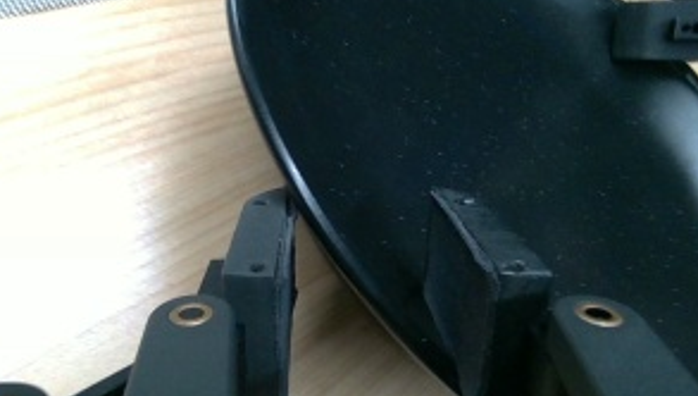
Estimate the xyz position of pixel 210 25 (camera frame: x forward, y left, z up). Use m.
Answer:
(0.191, 0.052, 0.065)

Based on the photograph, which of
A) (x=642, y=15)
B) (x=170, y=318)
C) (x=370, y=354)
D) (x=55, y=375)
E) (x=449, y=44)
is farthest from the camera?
(x=642, y=15)

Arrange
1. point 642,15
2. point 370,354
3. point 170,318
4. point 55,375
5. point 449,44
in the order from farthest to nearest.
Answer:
point 642,15 → point 449,44 → point 370,354 → point 55,375 → point 170,318

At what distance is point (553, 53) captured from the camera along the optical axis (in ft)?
0.724

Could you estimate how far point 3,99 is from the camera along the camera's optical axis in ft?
0.470

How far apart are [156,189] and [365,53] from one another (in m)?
0.080

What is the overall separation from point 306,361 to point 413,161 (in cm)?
6.9

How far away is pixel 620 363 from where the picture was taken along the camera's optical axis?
0.061 meters

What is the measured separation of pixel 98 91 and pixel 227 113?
41 mm

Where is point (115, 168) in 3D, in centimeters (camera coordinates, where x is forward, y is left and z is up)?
(14.8, 6.9, 0.9)

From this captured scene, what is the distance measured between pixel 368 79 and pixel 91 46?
3.58 inches

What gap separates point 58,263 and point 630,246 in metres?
0.193

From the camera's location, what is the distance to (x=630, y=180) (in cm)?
21.3

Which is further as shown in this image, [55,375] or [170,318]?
[55,375]

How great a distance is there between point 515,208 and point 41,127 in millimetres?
152

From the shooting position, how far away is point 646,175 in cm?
21.7

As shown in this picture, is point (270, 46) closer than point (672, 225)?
Yes

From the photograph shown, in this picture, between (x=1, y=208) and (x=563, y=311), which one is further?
(x=1, y=208)

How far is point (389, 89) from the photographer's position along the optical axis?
0.172 m

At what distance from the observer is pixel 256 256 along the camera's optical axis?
0.255 feet

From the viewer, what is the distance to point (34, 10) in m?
0.161

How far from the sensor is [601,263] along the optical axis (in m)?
0.189

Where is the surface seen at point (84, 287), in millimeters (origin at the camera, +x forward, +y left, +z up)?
(129, 69, -23)
